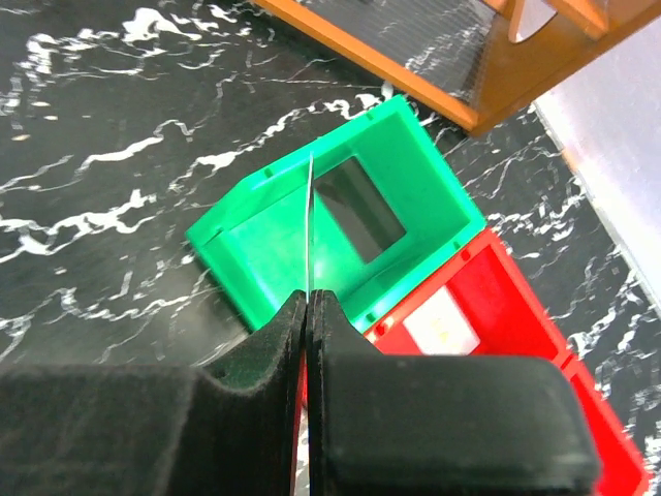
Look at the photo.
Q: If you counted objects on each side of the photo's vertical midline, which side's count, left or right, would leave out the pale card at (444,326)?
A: left
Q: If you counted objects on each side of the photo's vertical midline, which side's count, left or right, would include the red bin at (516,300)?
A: right
